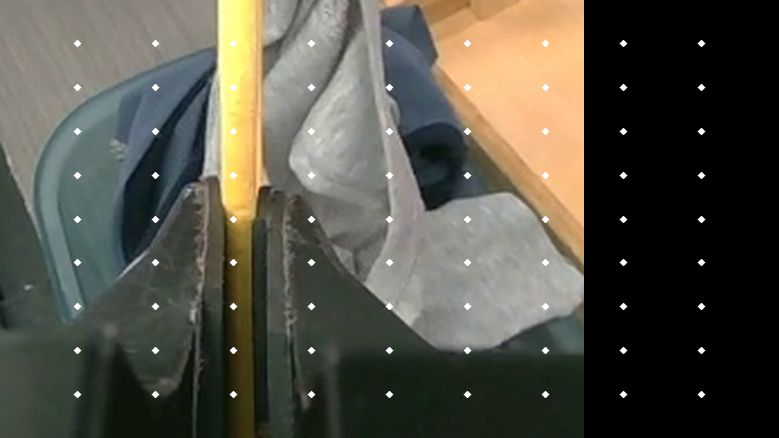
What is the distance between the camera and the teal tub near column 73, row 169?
~0.544 m

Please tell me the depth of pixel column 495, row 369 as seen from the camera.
~0.035 m

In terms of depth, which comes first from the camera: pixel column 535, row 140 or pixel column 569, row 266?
pixel column 569, row 266

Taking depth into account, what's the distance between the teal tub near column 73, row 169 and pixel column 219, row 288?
~0.456 m

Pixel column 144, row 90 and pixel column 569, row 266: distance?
~0.273 m

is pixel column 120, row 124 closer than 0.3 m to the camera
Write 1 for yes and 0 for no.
0

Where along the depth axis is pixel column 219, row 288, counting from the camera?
~0.108 m

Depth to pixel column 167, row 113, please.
~0.537 m

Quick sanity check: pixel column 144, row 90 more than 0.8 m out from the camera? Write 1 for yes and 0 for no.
0

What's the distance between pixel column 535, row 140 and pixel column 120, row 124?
~0.290 m

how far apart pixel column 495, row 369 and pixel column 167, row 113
~0.514 m

